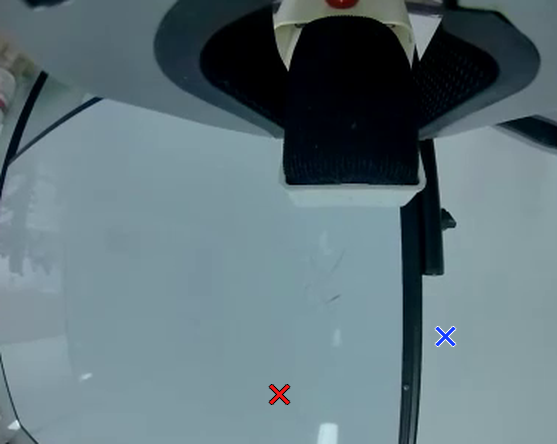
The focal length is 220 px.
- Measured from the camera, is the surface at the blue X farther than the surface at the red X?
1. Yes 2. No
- 2.
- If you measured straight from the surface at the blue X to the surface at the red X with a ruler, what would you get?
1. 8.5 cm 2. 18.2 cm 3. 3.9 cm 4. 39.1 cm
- 2.
